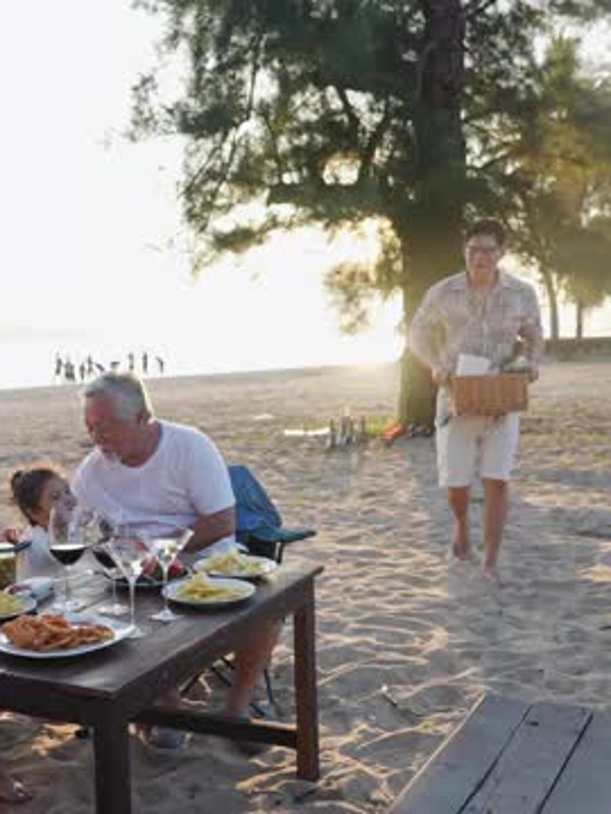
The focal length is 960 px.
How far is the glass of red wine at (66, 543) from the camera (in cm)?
279.7
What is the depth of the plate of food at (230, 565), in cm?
301.4
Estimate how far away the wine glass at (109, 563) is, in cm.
275.6
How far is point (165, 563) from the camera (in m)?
2.836
